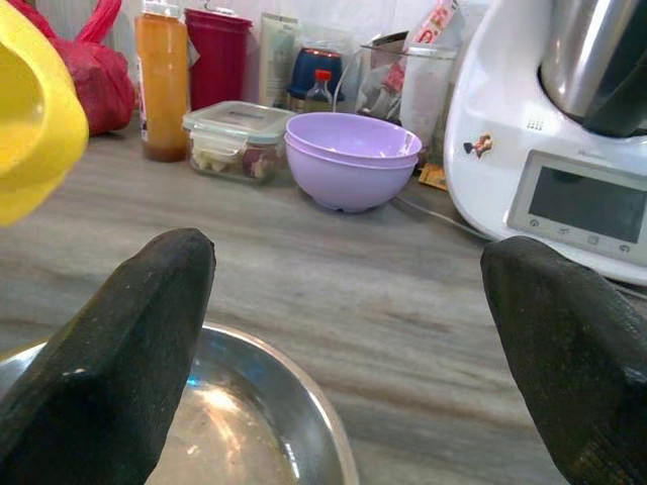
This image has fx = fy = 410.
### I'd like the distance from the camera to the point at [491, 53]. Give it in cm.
43.2 centimeters

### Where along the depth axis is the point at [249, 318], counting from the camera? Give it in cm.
25.6 centimeters

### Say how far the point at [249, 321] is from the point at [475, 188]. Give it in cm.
25.3 centimeters

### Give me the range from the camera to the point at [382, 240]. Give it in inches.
15.0 inches

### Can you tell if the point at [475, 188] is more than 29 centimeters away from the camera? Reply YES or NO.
YES

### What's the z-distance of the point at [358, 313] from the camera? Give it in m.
0.278 meters

